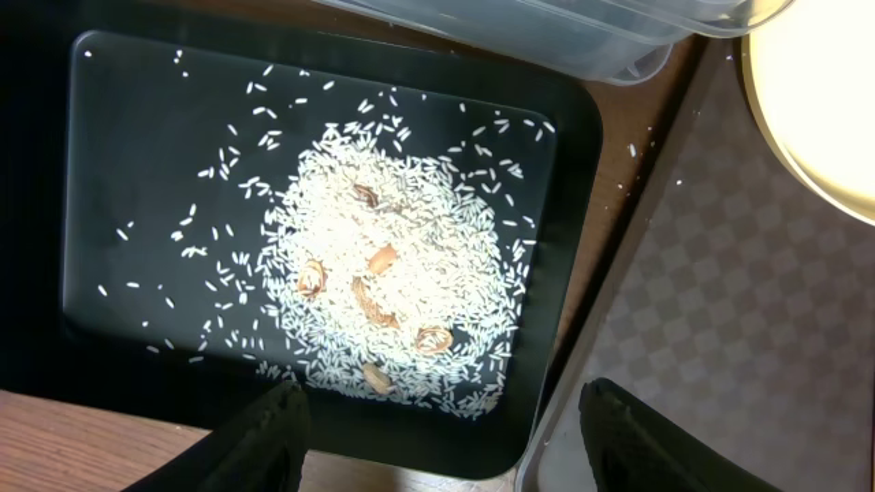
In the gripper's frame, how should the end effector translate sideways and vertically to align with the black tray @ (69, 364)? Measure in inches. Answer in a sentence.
Move the gripper 7.9 inches to the left and 3.5 inches down.
